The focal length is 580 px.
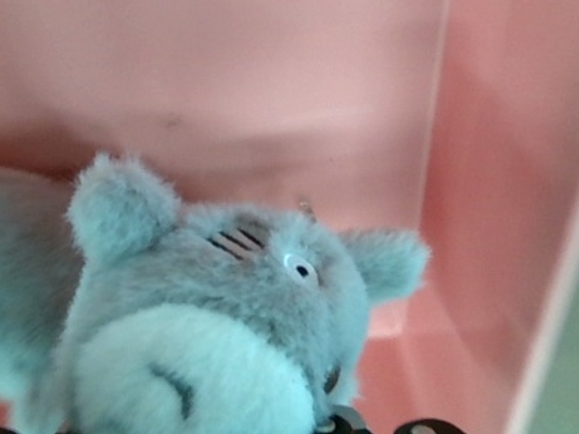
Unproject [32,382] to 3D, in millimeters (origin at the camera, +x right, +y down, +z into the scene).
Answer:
(-87, 56, 194)

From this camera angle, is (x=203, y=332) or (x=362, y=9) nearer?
(x=203, y=332)

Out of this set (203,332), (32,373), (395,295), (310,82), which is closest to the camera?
(203,332)

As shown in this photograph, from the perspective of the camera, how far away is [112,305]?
0.351 ft

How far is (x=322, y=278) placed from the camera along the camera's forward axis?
0.13m

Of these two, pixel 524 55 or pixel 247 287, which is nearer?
pixel 247 287

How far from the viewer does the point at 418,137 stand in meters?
0.23

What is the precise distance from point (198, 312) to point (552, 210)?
100 mm

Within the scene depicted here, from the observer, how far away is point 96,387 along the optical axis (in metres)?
0.10

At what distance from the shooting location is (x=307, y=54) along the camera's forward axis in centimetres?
21.2

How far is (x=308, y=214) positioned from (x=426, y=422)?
144 millimetres

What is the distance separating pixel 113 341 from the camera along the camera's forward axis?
10.2cm

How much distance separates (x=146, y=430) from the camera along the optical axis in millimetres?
96

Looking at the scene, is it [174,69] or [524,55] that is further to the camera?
[174,69]

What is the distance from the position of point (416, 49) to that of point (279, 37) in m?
0.05

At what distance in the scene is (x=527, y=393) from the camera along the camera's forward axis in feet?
0.59

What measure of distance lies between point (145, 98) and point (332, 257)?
4.79 inches

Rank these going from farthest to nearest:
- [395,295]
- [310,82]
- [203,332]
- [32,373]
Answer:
[310,82], [32,373], [395,295], [203,332]

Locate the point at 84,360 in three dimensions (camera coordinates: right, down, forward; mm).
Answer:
(-37, 26, 103)

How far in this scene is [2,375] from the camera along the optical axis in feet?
0.64

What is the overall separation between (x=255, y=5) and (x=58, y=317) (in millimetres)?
128

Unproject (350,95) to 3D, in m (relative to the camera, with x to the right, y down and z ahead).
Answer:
(0.023, -0.047, 0.223)

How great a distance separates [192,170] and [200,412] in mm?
155
